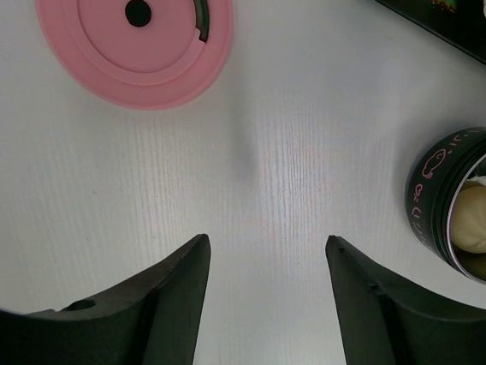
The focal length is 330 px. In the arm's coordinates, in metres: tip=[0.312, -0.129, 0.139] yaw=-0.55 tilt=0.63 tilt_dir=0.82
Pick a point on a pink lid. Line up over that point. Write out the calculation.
Pink lid: pixel (145, 50)
Going straight down, the gripper lands at: (249, 186)
Gap right in the image ≈ -0.071 m
Gap up in the image ≈ 0.097 m
Image right, in the arm's axes = (cos(yaw), sin(yaw)) = (cos(-0.55), sin(-0.55)) = (0.853, -0.523)
Image up, in the arm's axes = (-sin(yaw), cos(yaw)) = (0.523, 0.853)
Move = gap right * image right + gap up * image up = -0.071 * (0.853, -0.523) + 0.097 * (0.523, 0.853) = (-0.010, 0.120) m
New position = tip + move = (0.312, -0.129) + (-0.010, 0.120) = (0.302, -0.009) m
Distance to move = sqrt((-0.010)^2 + 0.120^2) = 0.120 m
Lined up before the move (within 0.02 m)? 0.120 >= 0.02, so no
